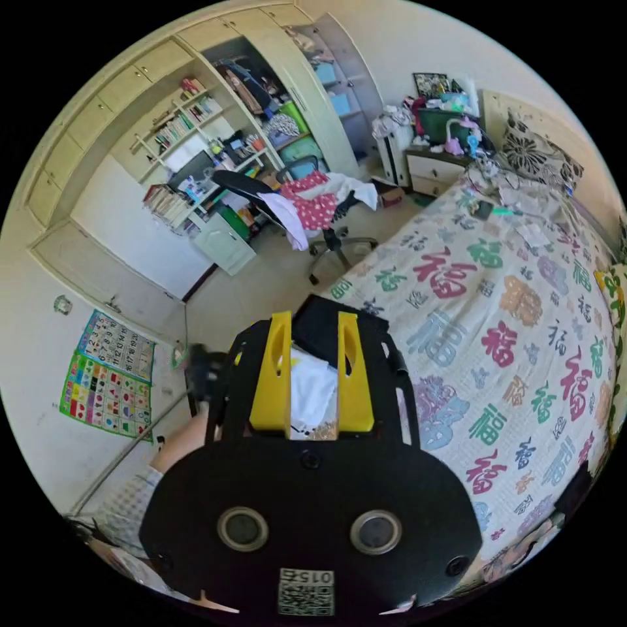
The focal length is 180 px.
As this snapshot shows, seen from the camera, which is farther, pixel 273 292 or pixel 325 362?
pixel 273 292

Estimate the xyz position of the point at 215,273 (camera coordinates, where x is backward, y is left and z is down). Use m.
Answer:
(-2.203, 1.282, -0.590)

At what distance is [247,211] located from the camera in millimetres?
1695

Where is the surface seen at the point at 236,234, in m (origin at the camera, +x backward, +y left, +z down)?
(-1.623, 0.750, -0.828)

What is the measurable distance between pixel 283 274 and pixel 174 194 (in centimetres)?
124.6

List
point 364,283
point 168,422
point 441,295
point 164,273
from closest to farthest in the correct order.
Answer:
point 441,295, point 364,283, point 168,422, point 164,273

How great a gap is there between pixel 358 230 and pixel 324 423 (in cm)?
141.3

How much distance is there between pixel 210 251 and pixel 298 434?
1.787 meters

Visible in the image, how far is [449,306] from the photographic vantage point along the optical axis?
43.6 centimetres

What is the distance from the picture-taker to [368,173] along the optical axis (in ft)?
5.380

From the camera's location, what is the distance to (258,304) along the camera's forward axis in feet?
4.985

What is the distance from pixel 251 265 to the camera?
73.49 inches

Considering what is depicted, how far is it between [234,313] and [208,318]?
0.449 meters

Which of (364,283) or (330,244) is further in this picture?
(330,244)

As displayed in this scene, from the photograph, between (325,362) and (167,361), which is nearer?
(325,362)

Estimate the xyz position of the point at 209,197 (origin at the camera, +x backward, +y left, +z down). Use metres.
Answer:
(-1.285, 0.910, -1.073)

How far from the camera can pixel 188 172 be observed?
3.969 ft

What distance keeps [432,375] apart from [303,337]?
1.194 feet

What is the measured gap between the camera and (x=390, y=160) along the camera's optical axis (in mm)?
1156

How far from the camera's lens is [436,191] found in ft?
3.205

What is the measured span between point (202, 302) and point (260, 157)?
1728mm

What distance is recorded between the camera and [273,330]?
100 mm

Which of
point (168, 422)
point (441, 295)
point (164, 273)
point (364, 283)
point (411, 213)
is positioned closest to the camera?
point (441, 295)
